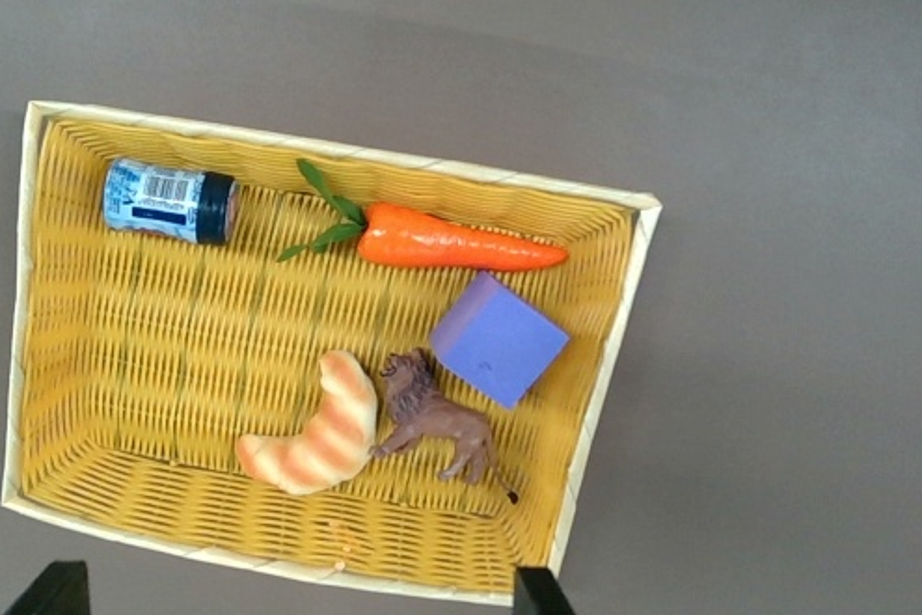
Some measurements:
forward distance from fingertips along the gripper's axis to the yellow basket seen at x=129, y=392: 14.8 inches
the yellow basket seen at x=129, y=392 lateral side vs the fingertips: Left
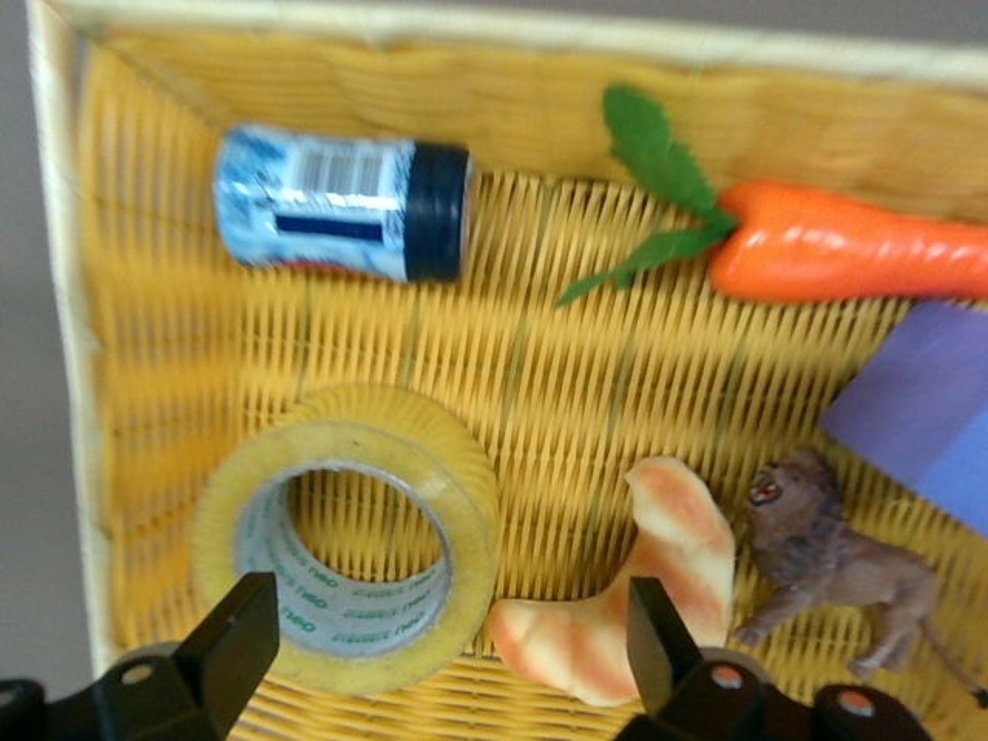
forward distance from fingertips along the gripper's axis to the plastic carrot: 1.9 inches
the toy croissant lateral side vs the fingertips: Right
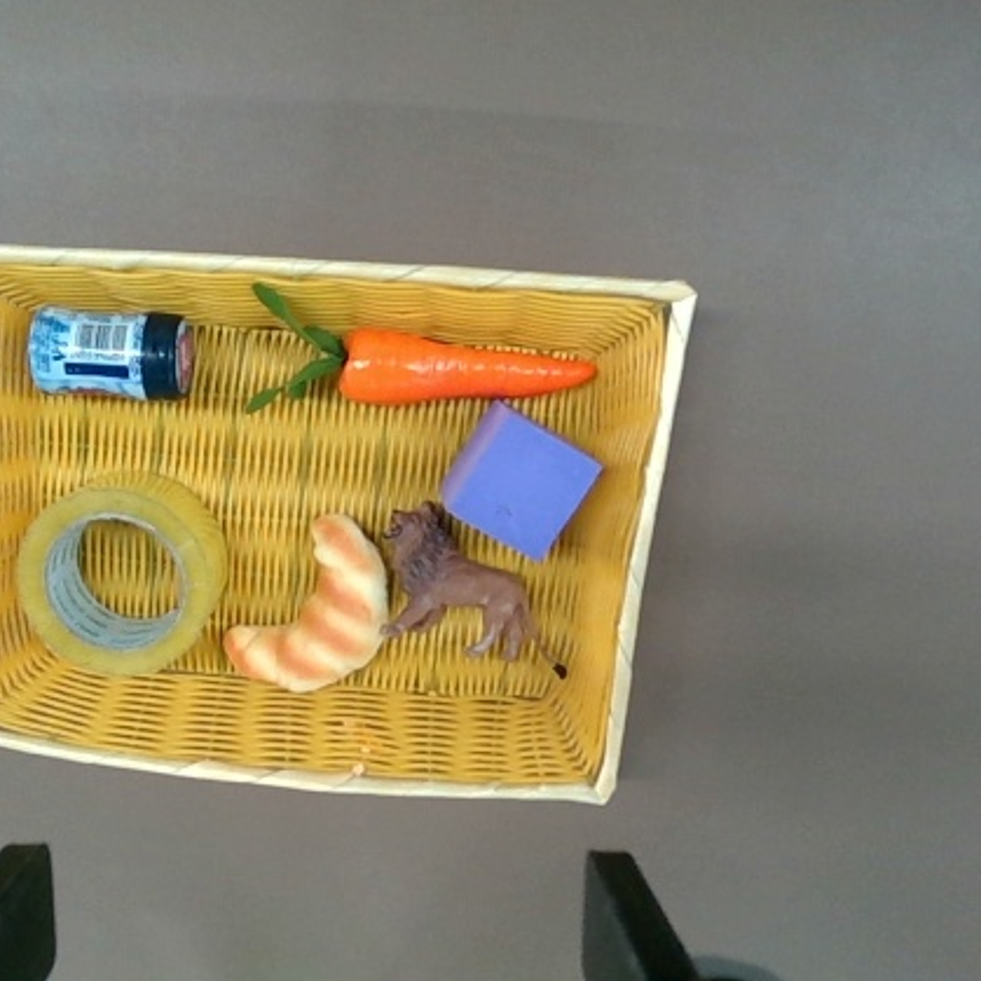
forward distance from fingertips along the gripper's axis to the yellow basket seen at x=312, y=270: 12.2 inches
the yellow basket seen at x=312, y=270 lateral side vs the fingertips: Left
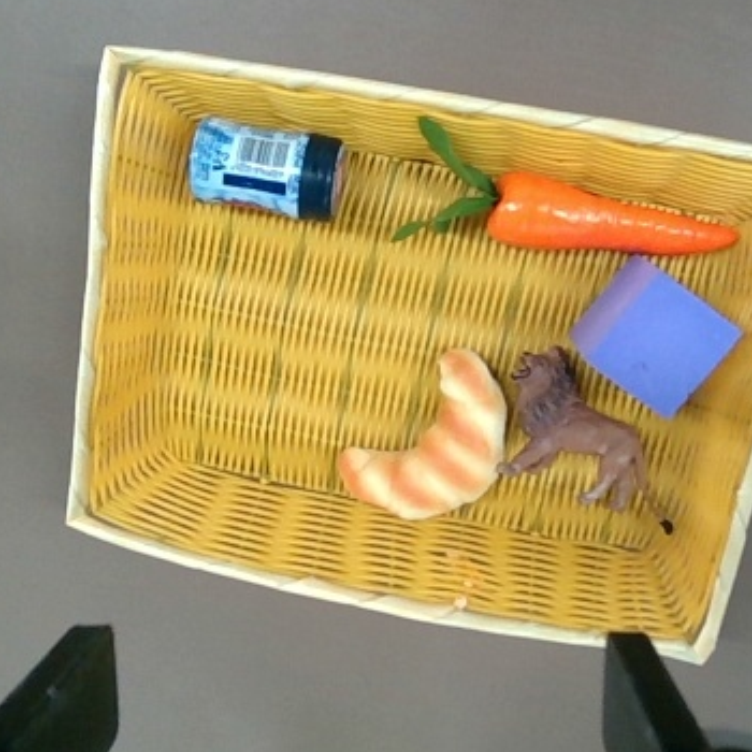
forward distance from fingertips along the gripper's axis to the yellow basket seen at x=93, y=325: 12.3 inches
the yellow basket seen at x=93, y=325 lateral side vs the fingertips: Left
